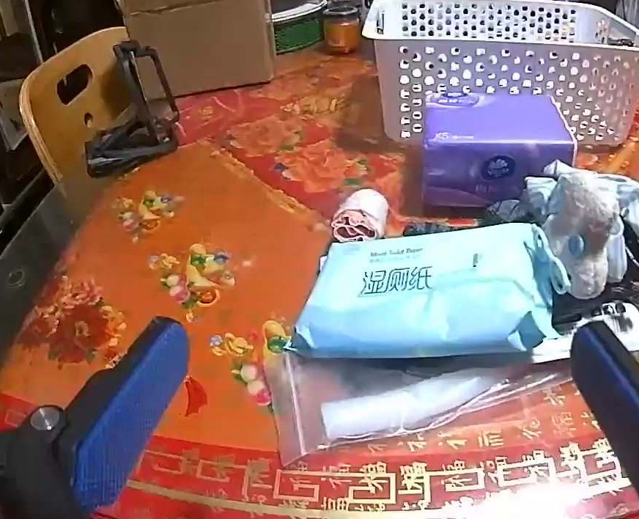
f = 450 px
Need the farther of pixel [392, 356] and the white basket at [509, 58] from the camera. The white basket at [509, 58].
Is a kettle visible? No
